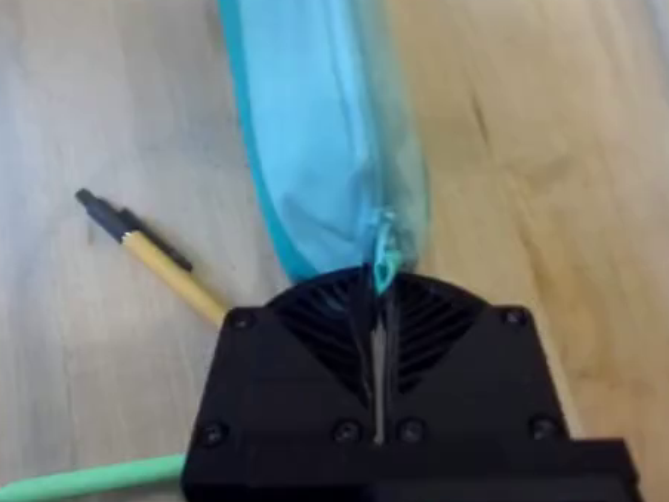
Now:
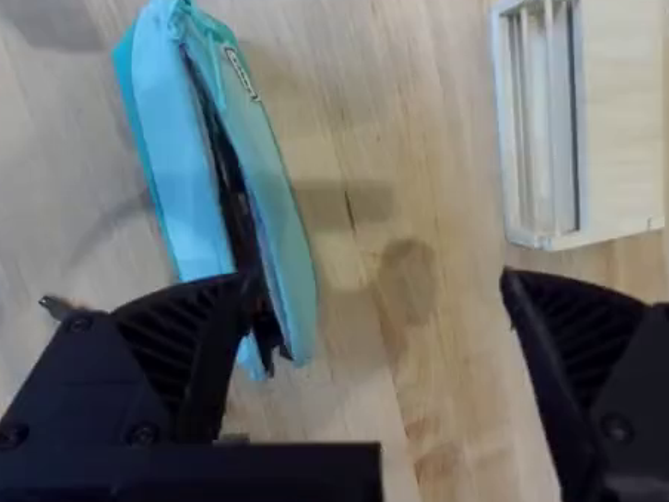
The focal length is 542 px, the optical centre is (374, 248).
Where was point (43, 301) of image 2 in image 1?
[81, 195]
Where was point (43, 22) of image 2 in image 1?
out of view
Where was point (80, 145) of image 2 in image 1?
[159, 26]
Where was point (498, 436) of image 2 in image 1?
out of view
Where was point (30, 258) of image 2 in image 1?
[76, 143]
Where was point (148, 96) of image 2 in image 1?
out of view
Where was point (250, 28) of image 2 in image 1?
out of view
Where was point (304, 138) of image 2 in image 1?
[417, 33]
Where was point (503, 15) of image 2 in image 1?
out of view
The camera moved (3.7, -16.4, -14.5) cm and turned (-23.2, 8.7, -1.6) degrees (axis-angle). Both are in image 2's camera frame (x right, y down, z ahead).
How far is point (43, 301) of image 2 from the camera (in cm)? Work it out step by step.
Match in image 1: (81, 195)
Lens distortion: small
Corrected for the turn = (81, 195) rotated by (23.2, -8.7, 1.6) degrees = (-87, -84)
Shift in y = -84 − 301 = -385 px
Pixels from centre = -84 − 248 = -332 px
Depth = (focal length × move down − pixels from centre × move ahead) / shift = (542 × (-16.4) − (-332) × (-14.5)) / (-385) = (-8888.8 − 4814) / (-385) = -13702.8 / (-385) = 35.6 cm
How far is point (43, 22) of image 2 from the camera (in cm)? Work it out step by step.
Match in image 1: out of view, so can't triangulate
Depth by eye ≈ 33.5 cm
